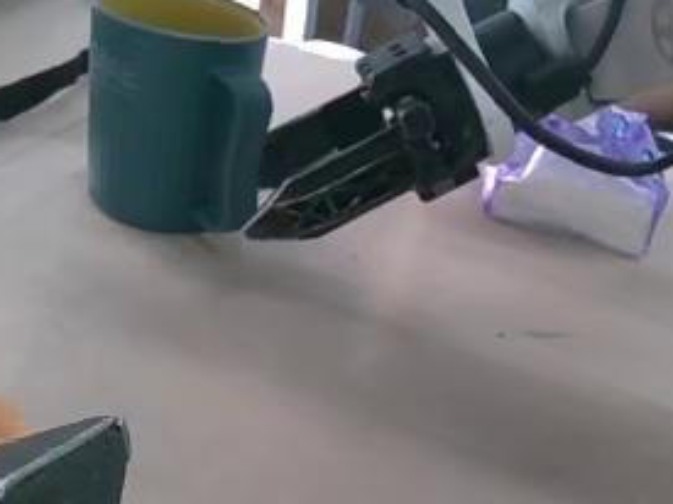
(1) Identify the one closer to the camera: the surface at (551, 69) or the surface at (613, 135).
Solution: The surface at (551, 69) is the nearer one.
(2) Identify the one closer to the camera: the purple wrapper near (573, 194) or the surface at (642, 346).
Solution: The surface at (642, 346) is the nearer one.
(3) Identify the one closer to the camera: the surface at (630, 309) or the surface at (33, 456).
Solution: The surface at (33, 456) is the nearer one.
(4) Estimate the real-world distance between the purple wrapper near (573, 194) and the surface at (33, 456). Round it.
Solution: They're about 0.48 m apart.
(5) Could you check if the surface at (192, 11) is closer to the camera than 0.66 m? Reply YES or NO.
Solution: YES
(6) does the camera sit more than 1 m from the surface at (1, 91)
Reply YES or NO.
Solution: NO
